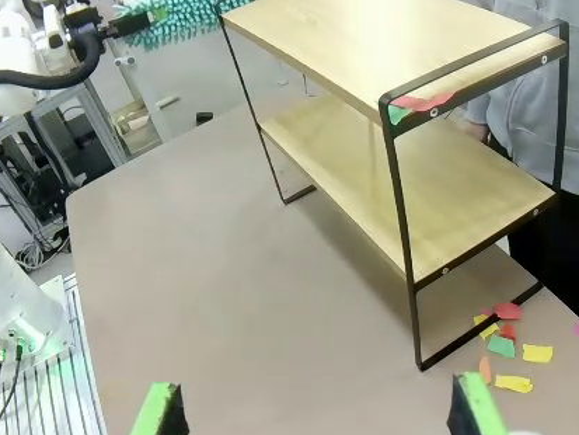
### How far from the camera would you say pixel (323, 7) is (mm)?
Roughly 565 millimetres.

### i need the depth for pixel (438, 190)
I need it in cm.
Roughly 55.9 centimetres.

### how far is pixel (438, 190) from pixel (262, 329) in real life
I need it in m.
Roughly 0.302 metres.

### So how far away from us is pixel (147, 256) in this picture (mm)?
Roughly 860 millimetres.

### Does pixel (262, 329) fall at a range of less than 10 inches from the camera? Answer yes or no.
No.

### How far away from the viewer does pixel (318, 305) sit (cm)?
Roughly 68.9 centimetres.

